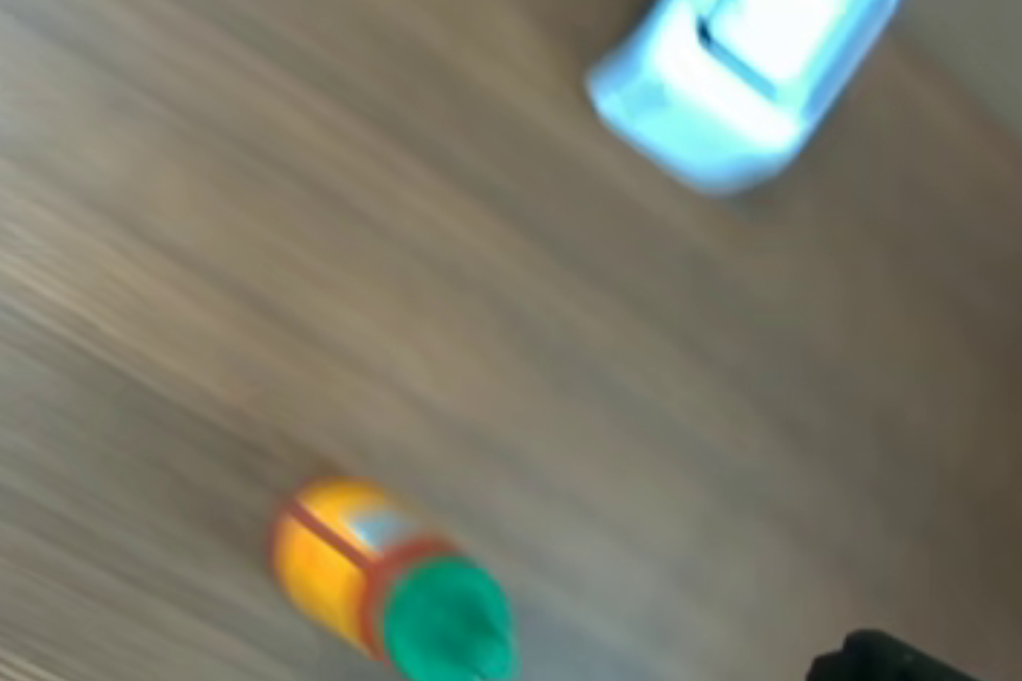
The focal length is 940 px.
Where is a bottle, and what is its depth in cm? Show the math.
Position in the image: (379, 578)
Opposite edges: (358, 648), (441, 533)
Size in pixels = sqrt((441 - 358)^2 + (648 - 533)^2) = 142 px
Physical size: about 4.7 cm
Distance = focal length * physical size / size in pixels = 940 * 4.7 / 142 = 31.1 cm
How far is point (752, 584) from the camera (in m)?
0.51
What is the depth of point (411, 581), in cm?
29.5
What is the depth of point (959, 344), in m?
0.56
